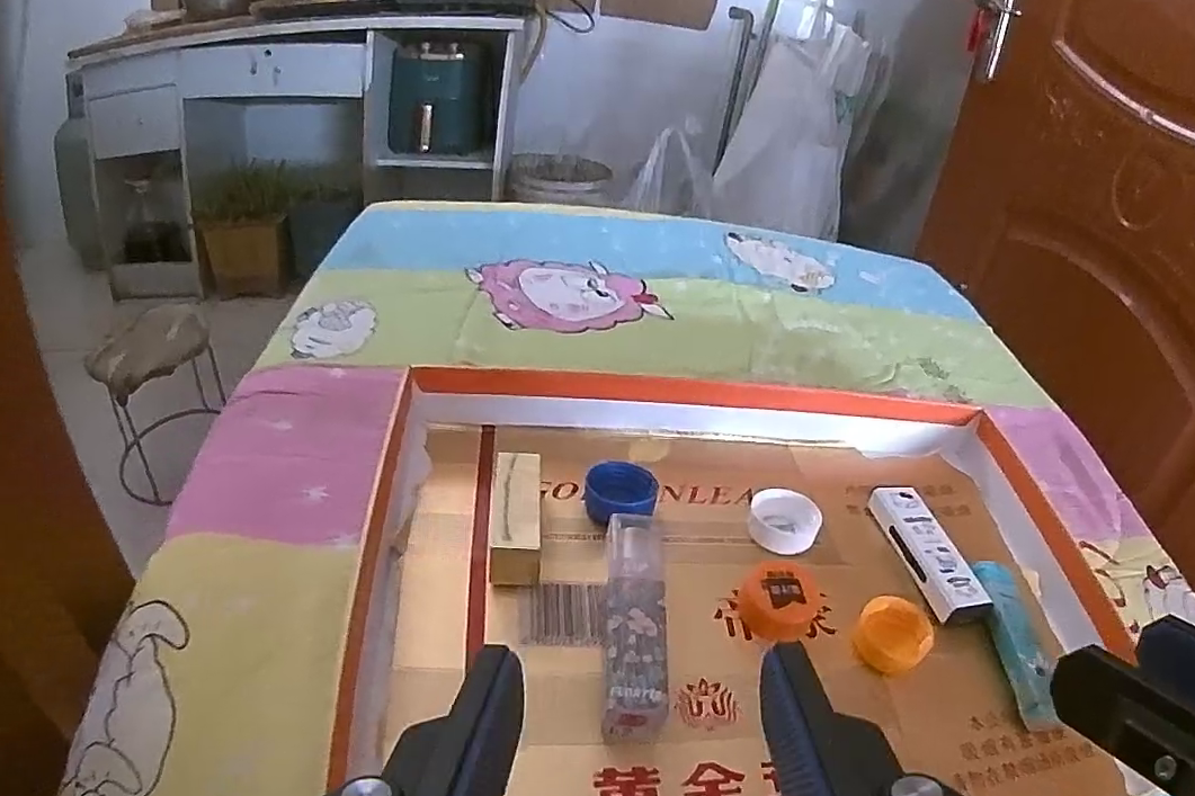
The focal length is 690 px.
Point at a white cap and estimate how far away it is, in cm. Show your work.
Pixel: (785, 519)
Endpoints: (747, 515), (821, 530)
Size in the image = √((821 - 747)² + (530 - 515)²) = 76 px
Actual size ≈ 3.2 cm
Distance from the camera = focal length × actual size / size in the image = 690 × 3.2 / 76 = 29.1 cm
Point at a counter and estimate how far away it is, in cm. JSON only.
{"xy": [248, 472], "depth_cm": 27.0}
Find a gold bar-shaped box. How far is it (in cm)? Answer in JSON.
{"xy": [517, 515], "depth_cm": 25.0}
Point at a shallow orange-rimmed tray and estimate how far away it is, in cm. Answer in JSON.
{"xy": [384, 507], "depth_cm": 24.5}
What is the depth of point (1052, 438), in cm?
41.5
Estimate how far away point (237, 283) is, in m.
1.567
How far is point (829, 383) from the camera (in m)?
0.407
